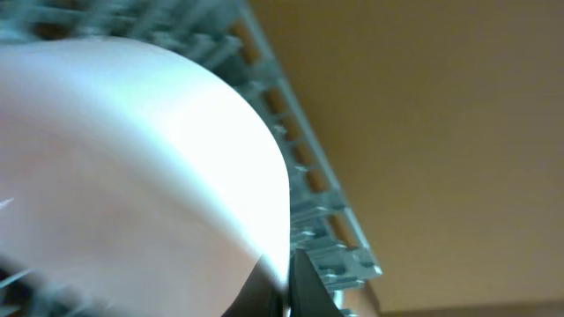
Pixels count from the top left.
depth at point (511,139) (cm): 34.6
depth of point (441,182) (cm): 39.7
which nearer point (313,299) or point (539,136): point (313,299)
